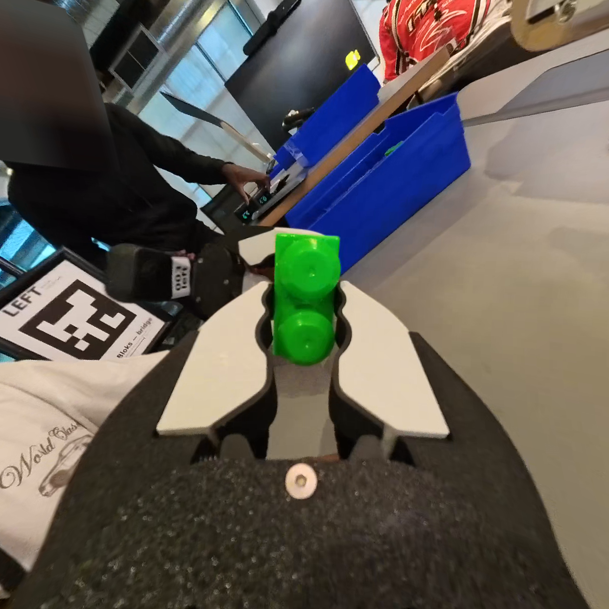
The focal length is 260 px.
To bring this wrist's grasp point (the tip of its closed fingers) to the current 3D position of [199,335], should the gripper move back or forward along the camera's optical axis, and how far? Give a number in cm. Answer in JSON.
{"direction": "back", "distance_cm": 5.3}

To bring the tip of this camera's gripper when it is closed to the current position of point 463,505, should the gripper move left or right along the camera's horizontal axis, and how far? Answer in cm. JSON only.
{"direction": "right", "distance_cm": 2.9}

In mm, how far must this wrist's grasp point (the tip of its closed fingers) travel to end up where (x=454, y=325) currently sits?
169

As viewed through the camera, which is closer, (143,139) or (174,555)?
(174,555)

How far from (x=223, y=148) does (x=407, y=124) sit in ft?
15.806

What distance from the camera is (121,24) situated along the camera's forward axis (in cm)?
292.5

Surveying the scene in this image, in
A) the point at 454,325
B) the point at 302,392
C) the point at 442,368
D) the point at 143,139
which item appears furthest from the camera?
the point at 143,139

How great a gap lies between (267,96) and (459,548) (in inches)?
159.80

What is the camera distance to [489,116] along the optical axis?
460mm

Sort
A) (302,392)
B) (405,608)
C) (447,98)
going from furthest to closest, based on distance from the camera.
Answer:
1. (447,98)
2. (302,392)
3. (405,608)

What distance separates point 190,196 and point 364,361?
5395mm

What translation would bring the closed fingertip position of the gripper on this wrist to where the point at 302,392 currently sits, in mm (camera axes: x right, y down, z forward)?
(-2, 117, 171)

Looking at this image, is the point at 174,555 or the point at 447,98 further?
the point at 447,98

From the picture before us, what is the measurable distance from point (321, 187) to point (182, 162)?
555mm

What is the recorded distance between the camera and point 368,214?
39.0cm

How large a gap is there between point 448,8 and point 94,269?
1663 mm

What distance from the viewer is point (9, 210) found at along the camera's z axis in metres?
3.117

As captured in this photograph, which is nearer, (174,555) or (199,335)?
(174,555)

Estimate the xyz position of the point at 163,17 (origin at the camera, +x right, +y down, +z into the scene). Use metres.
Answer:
(-1.695, -3.437, 3.065)

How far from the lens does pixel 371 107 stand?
74.9cm

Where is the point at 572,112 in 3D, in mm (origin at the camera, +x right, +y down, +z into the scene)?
(335, -239, 319)

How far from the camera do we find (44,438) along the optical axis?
32.7 cm

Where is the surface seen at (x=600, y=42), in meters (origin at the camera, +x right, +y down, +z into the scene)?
(0.435, -0.384, 0.375)

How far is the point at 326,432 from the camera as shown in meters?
0.252

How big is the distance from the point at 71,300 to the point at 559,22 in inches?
33.44

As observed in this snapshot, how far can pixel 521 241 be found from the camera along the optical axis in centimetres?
24.7

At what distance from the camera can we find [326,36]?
2.950 meters
